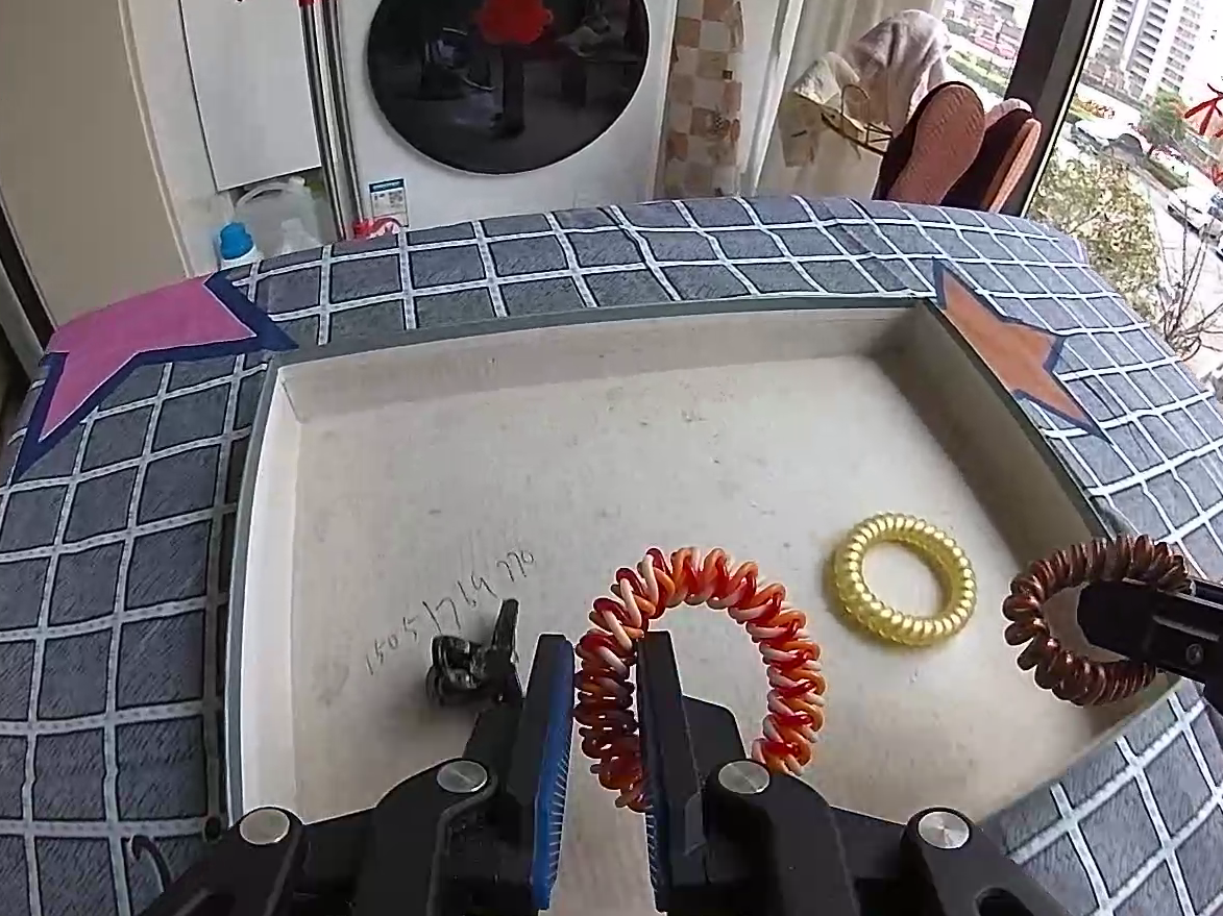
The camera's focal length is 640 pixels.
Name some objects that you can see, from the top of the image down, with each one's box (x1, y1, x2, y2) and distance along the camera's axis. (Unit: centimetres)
1. beige cloth: [776, 9, 952, 168], 74.9 cm
2. pink-soled slipper: [875, 82, 985, 204], 67.6 cm
3. pink-soled slipper: [941, 106, 1041, 212], 69.3 cm
4. blue-capped bottle: [218, 221, 263, 269], 91.2 cm
5. yellow spiral hair tie: [831, 514, 976, 646], 21.1 cm

